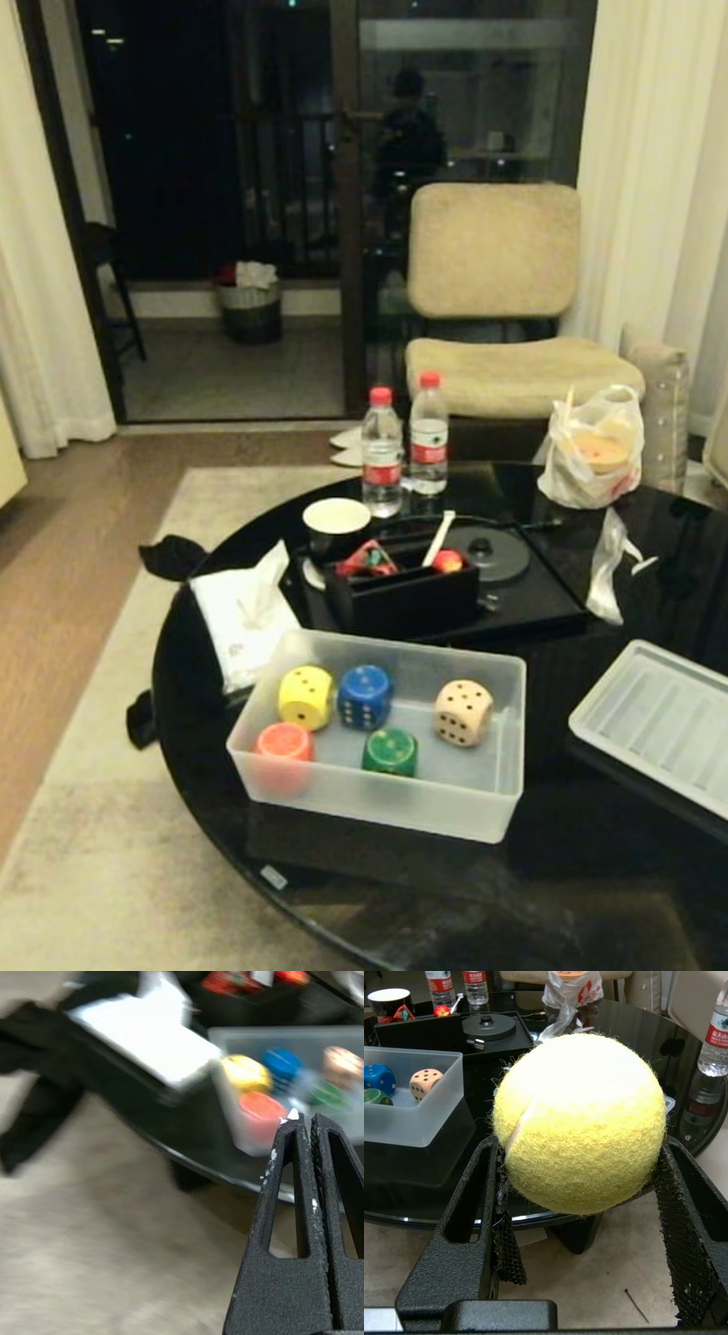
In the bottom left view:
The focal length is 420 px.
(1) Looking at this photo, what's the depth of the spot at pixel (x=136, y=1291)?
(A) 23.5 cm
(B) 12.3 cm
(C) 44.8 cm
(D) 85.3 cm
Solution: (D)
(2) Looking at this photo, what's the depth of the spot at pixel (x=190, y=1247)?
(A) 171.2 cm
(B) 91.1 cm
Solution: (B)
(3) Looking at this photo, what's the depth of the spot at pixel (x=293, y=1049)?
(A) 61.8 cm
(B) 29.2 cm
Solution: (A)
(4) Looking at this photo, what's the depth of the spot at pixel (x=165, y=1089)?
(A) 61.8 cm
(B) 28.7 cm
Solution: (A)
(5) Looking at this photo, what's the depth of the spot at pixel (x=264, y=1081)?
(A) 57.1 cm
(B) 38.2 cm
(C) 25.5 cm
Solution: (A)
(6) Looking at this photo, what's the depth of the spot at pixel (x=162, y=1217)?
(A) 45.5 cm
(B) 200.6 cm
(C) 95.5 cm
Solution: (C)
